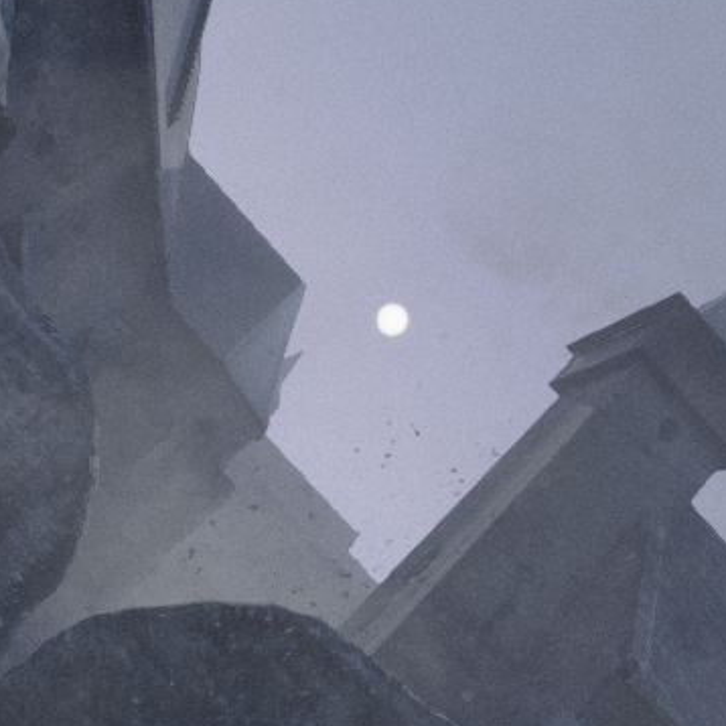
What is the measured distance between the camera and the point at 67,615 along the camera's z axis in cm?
1465

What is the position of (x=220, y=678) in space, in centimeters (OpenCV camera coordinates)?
(-133, 296, 575)

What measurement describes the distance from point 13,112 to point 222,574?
1054 inches

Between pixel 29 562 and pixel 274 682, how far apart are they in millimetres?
3031

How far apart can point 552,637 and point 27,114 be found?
12.6 metres

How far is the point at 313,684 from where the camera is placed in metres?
5.89

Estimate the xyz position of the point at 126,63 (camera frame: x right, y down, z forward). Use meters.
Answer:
(-3.07, -3.82, 8.79)

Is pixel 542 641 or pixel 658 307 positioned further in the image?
pixel 658 307

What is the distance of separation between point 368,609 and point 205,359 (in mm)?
8516

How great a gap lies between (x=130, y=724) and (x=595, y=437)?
11.7 m

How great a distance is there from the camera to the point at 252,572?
3240 centimetres

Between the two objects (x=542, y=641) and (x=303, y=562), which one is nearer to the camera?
(x=542, y=641)

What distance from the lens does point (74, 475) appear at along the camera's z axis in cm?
715

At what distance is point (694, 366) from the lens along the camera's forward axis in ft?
50.7

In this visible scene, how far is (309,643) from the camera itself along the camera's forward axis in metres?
6.02

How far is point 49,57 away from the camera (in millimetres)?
7674

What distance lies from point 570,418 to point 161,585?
72.6ft

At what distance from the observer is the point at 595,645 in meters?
11.4

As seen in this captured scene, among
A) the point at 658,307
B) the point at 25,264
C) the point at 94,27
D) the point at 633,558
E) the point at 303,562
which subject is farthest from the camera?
the point at 303,562

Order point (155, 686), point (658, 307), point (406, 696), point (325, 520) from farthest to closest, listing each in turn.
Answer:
point (325, 520) → point (658, 307) → point (406, 696) → point (155, 686)

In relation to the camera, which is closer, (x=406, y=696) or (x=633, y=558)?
(x=406, y=696)

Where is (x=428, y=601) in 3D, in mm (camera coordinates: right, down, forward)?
(1304, 4760, 12439)

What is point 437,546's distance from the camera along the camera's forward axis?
48.3ft
